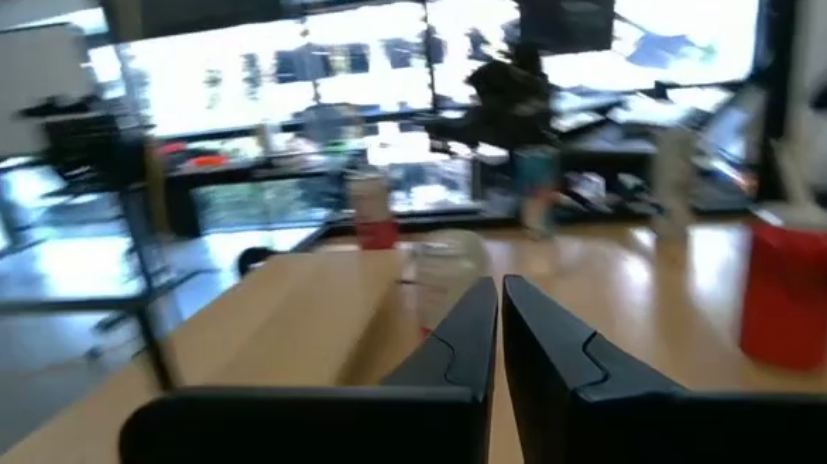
Prompt: From the fingertips, how far forward (along the gripper axis) is the red can at <800, 236>, in cm?
Response: Around 20.4 centimetres.

Prompt: How big is the sideways gap from the hand to the red can at <800, 236>, and which way, in cm?
Response: 24.0 centimetres to the right.

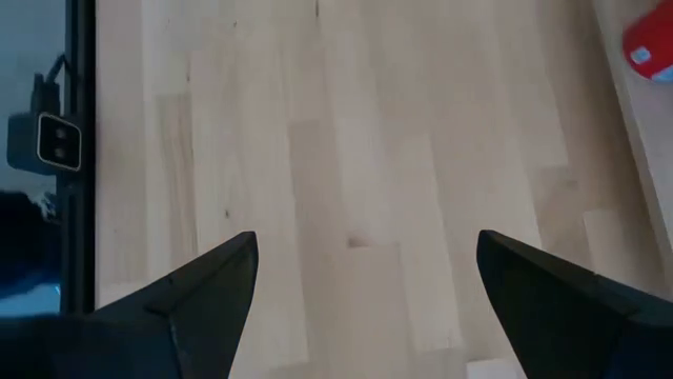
Prompt: From the fingertips, how far forward (along the gripper axis) is the red can at <648, 36>, in cm?
Response: Around 22.2 centimetres.

Prompt: How big is the sideways gap from the hand to the red can at <648, 36>, and which way, in cm?
Response: 25.5 centimetres to the right.

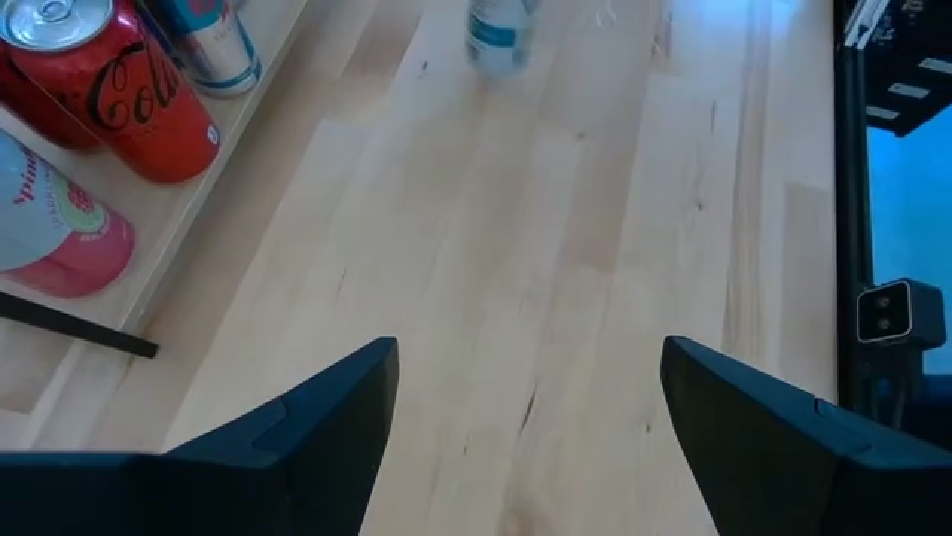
Prompt: From the fingertips, how far forward (along the gripper axis) is the red cola can at <24, 99>, in cm?
Response: Around 21.8 centimetres.

Prompt: How big is the sideways gap from the hand to the red cola can at <24, 99>, and which way, in cm?
Response: 29.4 centimetres to the left.

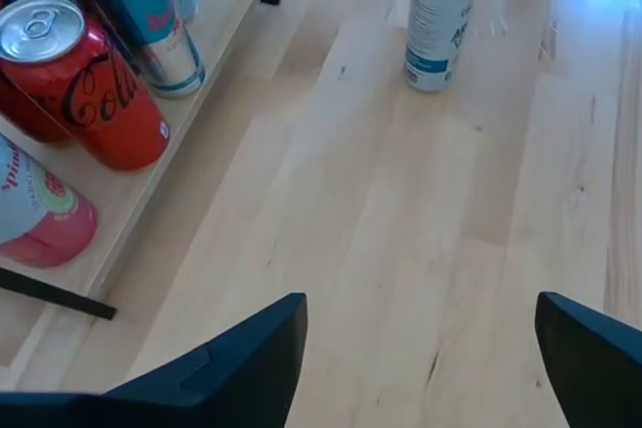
Prompt: From the fingertips, how far forward (along the gripper axis) is the red cola can at <62, 62>, in cm?
Response: Around 17.6 centimetres.

Prompt: How big is the sideways gap from the hand to the red cola can at <62, 62>, and which way, in cm?
Response: 20.3 centimetres to the left.

